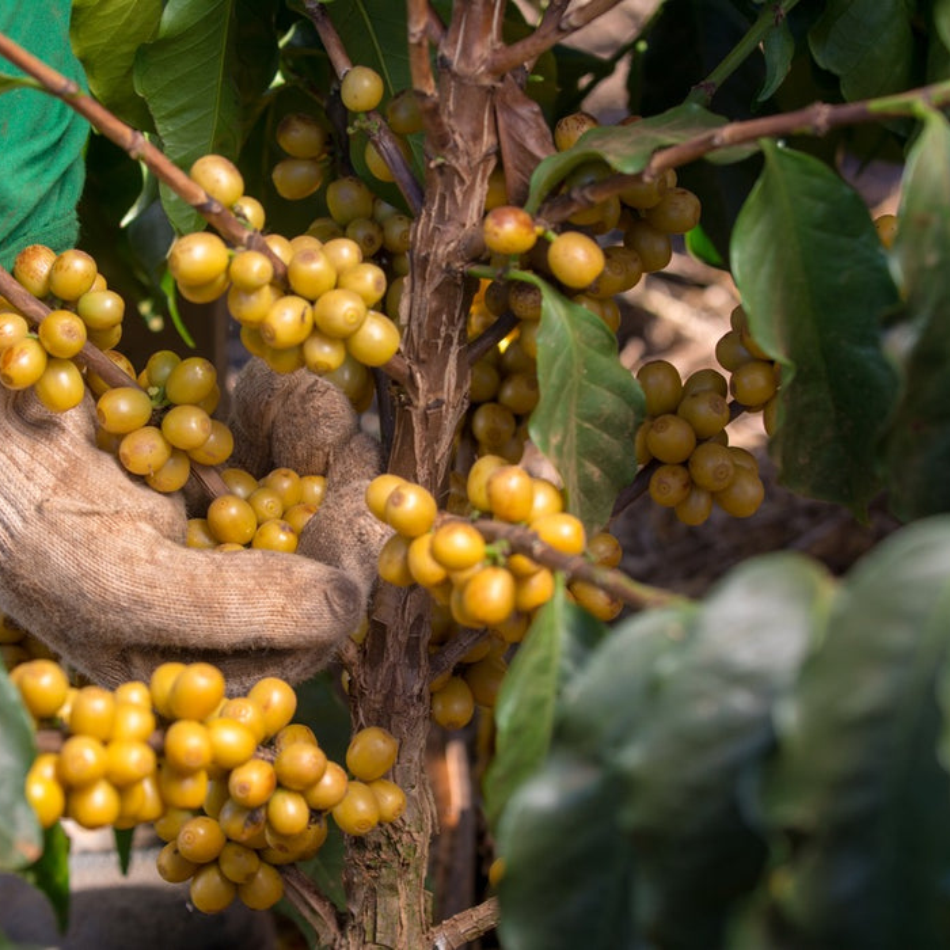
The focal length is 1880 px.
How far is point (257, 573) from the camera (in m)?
0.708
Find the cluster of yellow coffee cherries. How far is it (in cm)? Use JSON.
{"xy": [202, 775], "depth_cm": 62.3}
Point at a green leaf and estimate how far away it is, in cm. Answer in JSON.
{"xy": [934, 338], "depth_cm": 58.0}
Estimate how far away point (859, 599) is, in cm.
49.4
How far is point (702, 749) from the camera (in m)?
0.513
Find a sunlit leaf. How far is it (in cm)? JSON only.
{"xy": [817, 322], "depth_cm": 63.7}
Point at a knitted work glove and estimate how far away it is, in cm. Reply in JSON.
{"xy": [130, 529], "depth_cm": 72.4}
